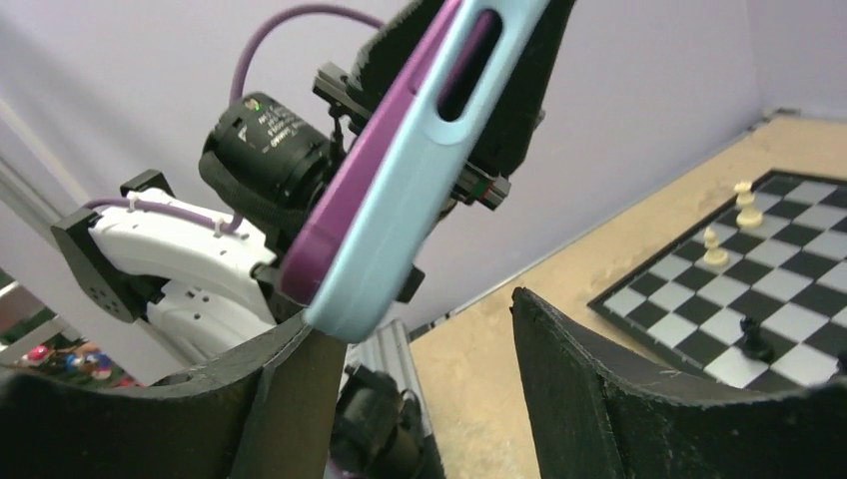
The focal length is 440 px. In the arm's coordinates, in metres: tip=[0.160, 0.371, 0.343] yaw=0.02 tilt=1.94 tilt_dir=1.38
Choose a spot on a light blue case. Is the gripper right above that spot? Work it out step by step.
Light blue case: pixel (433, 142)
Where the gripper would land: below the image
Error right in the image ≈ 0.035 m
Error up in the image ≈ -0.057 m, ignoring height (the point only appears above the landing spot because of the viewpoint)
Image right, in the arm's axes = (cos(yaw), sin(yaw)) = (cos(0.02), sin(0.02)) = (1.000, 0.020)
Image up, in the arm's axes = (-sin(yaw), cos(yaw)) = (-0.020, 1.000)
Move = error right × image right + error up × image up = 0.035 × (1.000, 0.020) + (-0.057) × (-0.020, 1.000) = (0.036, -0.056) m
Target = tip + move = (0.160, 0.371) + (0.036, -0.056) = (0.196, 0.315) m
Length of the move = √(0.036² + (-0.056)²) = 0.067 m
Lined up (within 0.02 m)? 0.067 ≥ 0.02, so no
